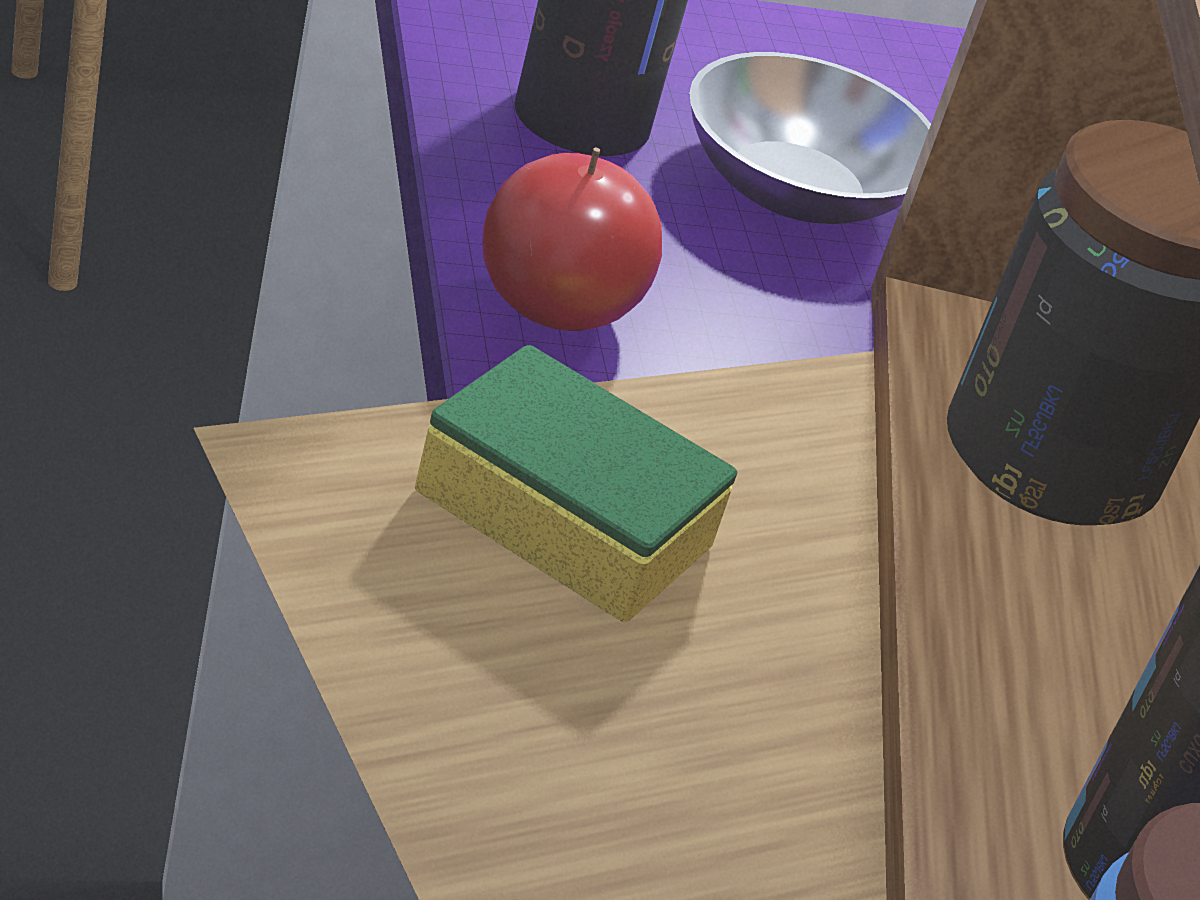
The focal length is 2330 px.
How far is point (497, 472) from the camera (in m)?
0.76
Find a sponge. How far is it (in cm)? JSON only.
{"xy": [574, 481], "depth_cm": 75.1}
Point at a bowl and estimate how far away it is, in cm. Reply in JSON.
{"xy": [807, 135], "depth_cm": 101.6}
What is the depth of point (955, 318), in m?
0.91
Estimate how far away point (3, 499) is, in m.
2.01
